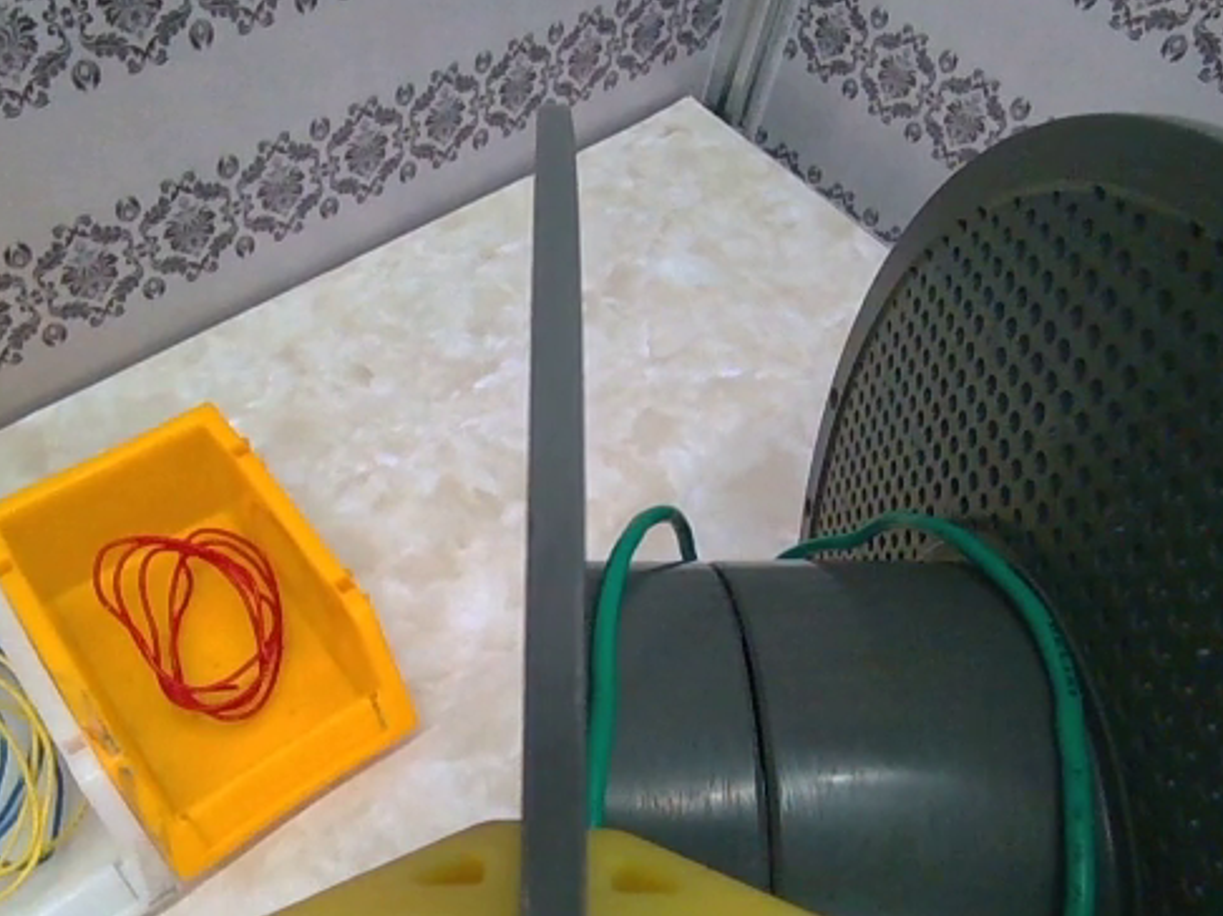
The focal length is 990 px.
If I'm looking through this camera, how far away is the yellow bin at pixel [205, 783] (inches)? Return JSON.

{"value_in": 17.9}

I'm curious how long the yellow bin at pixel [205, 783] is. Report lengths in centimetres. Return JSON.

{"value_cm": 18.3}

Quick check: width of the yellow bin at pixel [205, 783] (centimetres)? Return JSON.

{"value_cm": 12.1}

